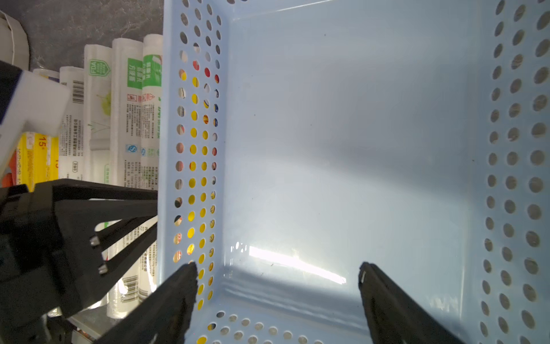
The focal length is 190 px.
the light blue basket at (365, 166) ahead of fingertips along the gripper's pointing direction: 10 centimeters.
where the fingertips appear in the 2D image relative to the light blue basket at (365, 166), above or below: Below.
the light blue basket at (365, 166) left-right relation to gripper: Right.
